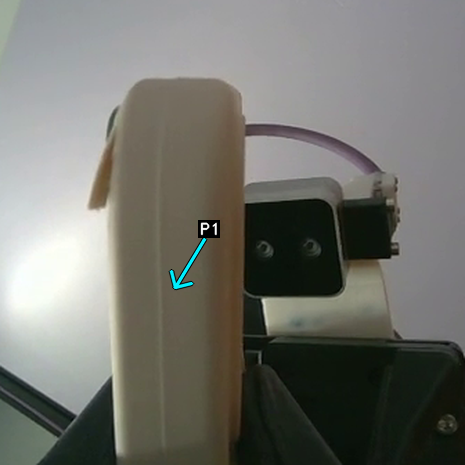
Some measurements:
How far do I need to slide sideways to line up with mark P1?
0.1 inches to the left

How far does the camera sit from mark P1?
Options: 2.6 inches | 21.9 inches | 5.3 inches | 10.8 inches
2.6 inches

